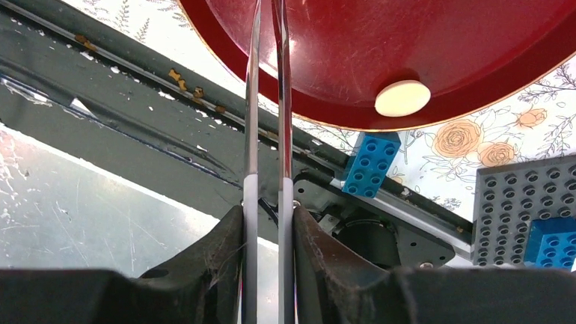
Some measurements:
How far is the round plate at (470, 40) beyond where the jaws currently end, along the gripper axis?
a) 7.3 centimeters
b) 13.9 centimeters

b

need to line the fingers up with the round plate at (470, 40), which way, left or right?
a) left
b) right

b

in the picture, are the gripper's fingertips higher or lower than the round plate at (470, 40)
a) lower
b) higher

a

